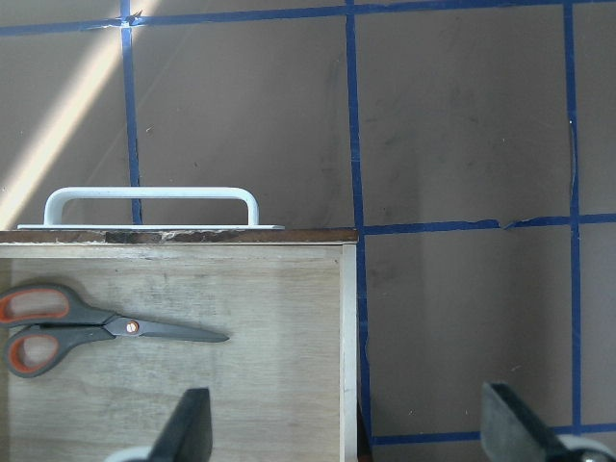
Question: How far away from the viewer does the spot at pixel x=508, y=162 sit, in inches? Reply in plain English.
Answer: The spot at pixel x=508, y=162 appears at a camera distance of 18.7 inches.

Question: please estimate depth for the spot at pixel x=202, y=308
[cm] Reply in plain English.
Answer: The camera sees the spot at pixel x=202, y=308 at a depth of 37.1 centimetres.

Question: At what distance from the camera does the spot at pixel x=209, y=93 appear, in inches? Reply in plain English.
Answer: From where the picture was taken, the spot at pixel x=209, y=93 is about 18.6 inches away.

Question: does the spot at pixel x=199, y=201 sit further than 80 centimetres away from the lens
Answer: No.

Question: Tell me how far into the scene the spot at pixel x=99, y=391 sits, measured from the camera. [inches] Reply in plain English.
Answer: The distance between the lens and the spot at pixel x=99, y=391 is 14.5 inches.

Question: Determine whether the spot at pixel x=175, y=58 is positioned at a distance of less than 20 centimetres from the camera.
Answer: No.

